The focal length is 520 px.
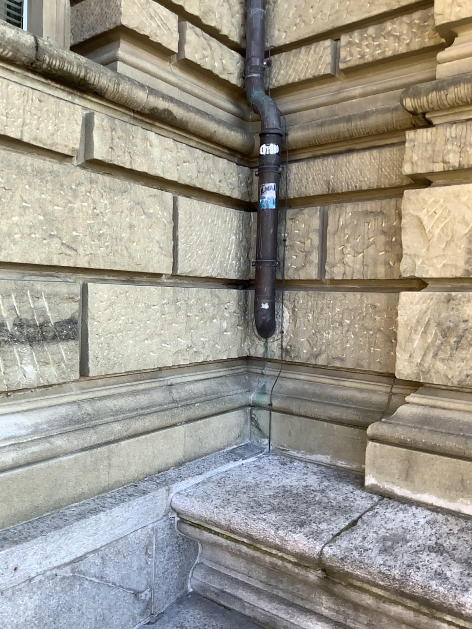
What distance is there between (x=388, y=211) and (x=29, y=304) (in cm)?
191

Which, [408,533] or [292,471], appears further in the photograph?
[292,471]

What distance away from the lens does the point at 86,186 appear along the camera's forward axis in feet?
7.78

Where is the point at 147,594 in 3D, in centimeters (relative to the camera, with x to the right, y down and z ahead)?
(-41, 135, 245)

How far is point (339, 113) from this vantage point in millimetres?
3096

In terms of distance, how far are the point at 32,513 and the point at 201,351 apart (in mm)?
1312

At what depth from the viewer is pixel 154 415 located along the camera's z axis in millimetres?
2693

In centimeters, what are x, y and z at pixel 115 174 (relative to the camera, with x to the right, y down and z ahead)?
(-59, -65, 255)

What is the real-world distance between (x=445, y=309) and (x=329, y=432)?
98 centimetres

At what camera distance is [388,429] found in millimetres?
2566

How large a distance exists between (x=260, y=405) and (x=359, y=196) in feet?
4.74

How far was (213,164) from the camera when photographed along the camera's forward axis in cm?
316

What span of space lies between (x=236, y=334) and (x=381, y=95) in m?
1.67

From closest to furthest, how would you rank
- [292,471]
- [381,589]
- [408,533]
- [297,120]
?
[381,589], [408,533], [292,471], [297,120]

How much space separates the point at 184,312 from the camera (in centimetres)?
297

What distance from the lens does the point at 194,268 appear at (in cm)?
304

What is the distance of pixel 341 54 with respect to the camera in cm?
312

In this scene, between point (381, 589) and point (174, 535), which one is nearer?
point (381, 589)

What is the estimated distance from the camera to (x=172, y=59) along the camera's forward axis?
294 centimetres

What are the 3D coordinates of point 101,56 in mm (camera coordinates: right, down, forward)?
(-696, -1302, 2695)

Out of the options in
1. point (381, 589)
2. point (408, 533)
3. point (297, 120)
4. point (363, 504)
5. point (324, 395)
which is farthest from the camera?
point (297, 120)

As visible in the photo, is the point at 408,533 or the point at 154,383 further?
the point at 154,383

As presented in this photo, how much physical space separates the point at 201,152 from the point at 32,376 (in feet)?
5.39
